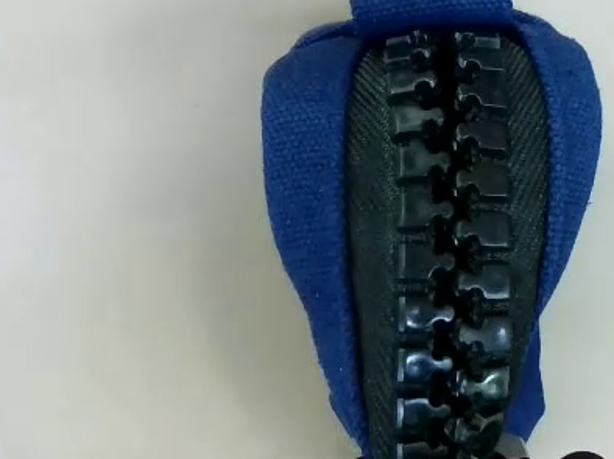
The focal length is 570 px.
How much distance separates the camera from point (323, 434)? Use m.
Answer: The camera is 0.223 metres from point (323, 434).
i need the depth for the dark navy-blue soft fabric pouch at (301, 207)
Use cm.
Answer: Somewhere near 8.5 centimetres.
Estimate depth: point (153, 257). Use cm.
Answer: About 20.3 centimetres.
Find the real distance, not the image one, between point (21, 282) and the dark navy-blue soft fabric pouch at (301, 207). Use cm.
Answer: They're about 17.9 centimetres apart.
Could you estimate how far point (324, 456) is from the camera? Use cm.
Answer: 22.8 centimetres from the camera.
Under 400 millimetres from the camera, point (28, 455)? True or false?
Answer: True
